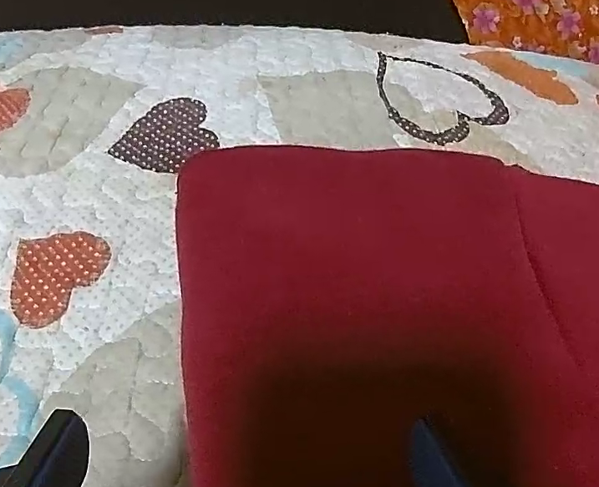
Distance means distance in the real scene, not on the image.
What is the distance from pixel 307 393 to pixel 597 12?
0.547 meters

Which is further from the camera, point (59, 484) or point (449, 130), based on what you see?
point (449, 130)

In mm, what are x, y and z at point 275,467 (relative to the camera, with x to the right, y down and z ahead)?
(-6, 61, 131)

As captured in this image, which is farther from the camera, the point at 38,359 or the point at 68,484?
the point at 38,359

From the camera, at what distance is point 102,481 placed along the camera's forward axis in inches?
6.67

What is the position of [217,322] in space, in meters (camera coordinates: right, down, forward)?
(-0.026, 0.025, 0.162)

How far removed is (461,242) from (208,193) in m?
0.098

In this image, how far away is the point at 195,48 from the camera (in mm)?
402

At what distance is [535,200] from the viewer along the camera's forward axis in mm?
189

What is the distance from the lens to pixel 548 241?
0.583 feet

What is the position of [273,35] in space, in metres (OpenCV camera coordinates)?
(-0.020, -0.186, 0.433)

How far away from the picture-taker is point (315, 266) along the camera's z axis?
0.172 m

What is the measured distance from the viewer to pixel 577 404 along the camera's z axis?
0.458 feet

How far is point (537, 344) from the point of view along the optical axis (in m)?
0.153

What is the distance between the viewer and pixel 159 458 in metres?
0.179

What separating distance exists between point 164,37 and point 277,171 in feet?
0.962

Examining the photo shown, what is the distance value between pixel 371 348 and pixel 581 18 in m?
0.513

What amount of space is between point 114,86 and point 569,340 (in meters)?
0.341

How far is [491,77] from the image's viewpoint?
40.3 centimetres

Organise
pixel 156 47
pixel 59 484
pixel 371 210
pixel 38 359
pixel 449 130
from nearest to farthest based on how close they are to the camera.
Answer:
pixel 59 484, pixel 371 210, pixel 38 359, pixel 449 130, pixel 156 47

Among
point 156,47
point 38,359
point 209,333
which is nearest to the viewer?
point 209,333

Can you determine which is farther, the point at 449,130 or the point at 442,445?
the point at 449,130

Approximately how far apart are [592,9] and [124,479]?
59.8 centimetres
